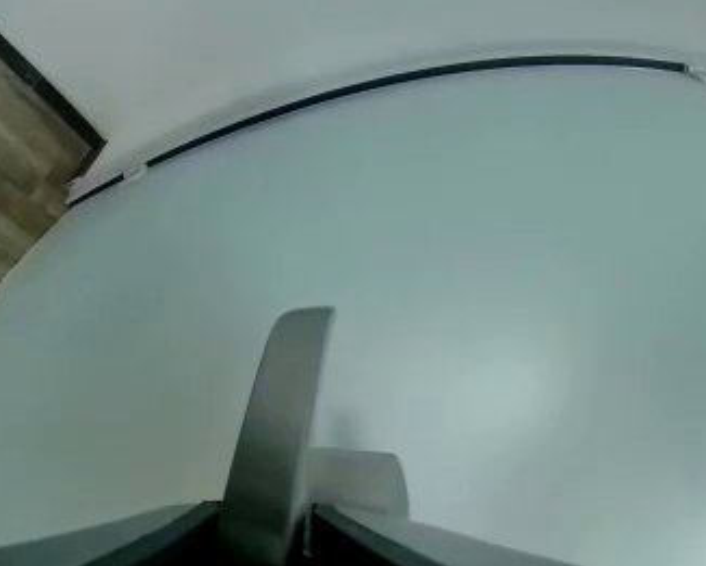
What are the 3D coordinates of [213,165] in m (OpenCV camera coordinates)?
(-0.271, -0.249, 0.628)

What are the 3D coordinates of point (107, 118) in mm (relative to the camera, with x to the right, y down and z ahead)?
(-734, -573, 837)

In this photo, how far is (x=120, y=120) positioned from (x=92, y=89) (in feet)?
0.438

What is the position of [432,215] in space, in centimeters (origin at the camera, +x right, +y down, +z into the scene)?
(9.3, -7.9, 39.9)

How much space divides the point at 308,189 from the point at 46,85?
1038 millimetres

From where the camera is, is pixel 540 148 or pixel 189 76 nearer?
pixel 540 148

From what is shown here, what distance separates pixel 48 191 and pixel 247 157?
74.4 centimetres

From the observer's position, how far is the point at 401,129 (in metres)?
0.522

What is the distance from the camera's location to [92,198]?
74.8cm

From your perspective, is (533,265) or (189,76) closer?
(533,265)

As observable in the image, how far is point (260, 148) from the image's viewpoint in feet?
2.010

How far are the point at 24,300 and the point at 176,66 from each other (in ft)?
2.167

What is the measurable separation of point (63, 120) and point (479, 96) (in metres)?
1.186

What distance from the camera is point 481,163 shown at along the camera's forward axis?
0.435 m

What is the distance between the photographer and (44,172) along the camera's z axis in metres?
0.743

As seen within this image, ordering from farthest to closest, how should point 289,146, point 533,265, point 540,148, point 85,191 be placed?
point 85,191 → point 289,146 → point 540,148 → point 533,265

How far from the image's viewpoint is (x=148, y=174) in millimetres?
700

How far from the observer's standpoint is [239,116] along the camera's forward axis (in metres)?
0.703

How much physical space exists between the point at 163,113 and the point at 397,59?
619 millimetres

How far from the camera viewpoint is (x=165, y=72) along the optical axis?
687mm

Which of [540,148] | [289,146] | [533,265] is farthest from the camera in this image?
[289,146]

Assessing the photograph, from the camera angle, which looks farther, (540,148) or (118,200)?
(118,200)

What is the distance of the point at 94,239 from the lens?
1.907ft
